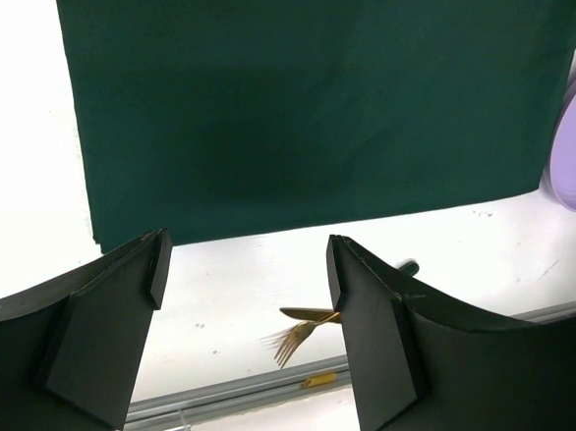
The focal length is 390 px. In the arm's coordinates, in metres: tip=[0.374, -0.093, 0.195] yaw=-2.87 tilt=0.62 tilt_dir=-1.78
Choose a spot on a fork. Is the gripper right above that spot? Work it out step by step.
Fork: pixel (299, 333)
Going straight down, the gripper lands at: (186, 149)
Offset right in the image: about 0.115 m
Offset up in the image: about -0.218 m
Image right, in the arm's axes = (cos(yaw), sin(yaw)) = (cos(-2.87), sin(-2.87)) = (-0.963, -0.268)
Image up, in the arm's axes = (-sin(yaw), cos(yaw)) = (0.268, -0.963)
Move = offset right * image right + offset up * image up = 0.115 * (-0.963, -0.268) + (-0.218) * (0.268, -0.963) = (-0.169, 0.179) m
Goal = tip + move = (0.374, -0.093) + (-0.169, 0.179) = (0.205, 0.086) m
Length of the move = sqrt((-0.169)^2 + 0.179^2) = 0.246 m
Lined up (within 0.02 m)? 0.246 >= 0.02, so no
